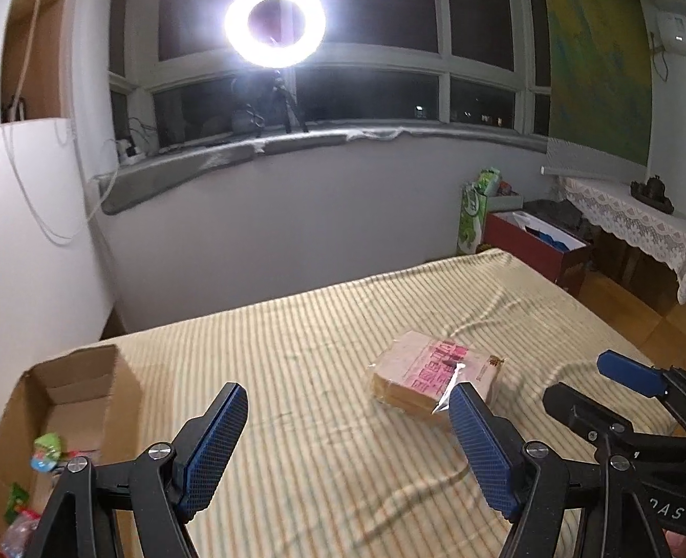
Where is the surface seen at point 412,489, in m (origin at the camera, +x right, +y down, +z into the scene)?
(0.050, 0.149, 0.185)

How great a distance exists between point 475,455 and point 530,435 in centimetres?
18.9

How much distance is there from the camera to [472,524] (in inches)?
6.04

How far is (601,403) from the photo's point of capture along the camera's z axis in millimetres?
218

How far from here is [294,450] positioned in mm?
222

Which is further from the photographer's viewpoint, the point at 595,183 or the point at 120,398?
the point at 595,183

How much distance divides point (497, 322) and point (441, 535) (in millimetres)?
261

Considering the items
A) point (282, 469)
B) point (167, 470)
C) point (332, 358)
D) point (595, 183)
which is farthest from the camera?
point (595, 183)

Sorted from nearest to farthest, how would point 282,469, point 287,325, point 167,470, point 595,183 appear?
point 167,470 < point 282,469 < point 287,325 < point 595,183

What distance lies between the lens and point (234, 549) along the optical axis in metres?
0.145

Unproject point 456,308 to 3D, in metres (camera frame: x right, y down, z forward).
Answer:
(0.142, 0.036, 0.378)

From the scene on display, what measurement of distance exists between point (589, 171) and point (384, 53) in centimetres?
113.4

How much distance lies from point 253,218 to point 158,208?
0.244m

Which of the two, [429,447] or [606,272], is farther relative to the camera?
[606,272]

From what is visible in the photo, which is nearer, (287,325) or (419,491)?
(419,491)

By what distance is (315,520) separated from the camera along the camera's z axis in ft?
0.554

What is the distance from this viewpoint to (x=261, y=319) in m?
0.376

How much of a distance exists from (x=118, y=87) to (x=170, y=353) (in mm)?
1131

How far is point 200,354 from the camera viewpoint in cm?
32.6

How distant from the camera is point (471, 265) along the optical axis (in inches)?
18.34

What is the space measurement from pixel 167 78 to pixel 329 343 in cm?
140.8

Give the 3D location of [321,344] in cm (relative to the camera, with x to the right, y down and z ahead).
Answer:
(-2.4, 7.0, 33.5)

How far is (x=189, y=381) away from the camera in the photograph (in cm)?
28.9
